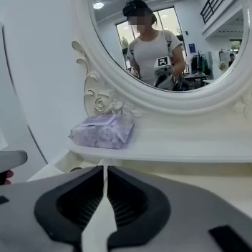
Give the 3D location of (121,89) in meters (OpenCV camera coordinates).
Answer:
(-0.011, -0.099, 0.287)

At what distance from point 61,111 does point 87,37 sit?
1.269 feet

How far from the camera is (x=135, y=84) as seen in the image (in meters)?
0.270

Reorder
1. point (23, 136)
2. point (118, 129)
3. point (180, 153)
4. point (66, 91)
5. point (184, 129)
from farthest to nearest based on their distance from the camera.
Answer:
point (23, 136), point (66, 91), point (184, 129), point (118, 129), point (180, 153)

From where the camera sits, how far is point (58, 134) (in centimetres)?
59.2

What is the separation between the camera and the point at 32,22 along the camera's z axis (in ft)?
0.923

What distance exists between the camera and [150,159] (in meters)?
0.230

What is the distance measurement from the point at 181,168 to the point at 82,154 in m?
0.274

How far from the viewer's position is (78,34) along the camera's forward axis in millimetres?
238

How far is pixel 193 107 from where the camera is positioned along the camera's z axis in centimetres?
24.9

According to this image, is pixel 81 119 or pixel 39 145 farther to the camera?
pixel 39 145

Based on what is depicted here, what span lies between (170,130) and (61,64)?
0.485m

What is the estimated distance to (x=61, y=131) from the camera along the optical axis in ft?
1.846

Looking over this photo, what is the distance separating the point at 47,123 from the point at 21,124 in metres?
0.409

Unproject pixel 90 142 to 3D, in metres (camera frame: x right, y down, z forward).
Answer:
(-0.094, 0.045, 0.280)

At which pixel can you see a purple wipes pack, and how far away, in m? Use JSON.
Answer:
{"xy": [102, 131], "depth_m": 0.250}

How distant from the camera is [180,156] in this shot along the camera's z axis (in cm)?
21.1
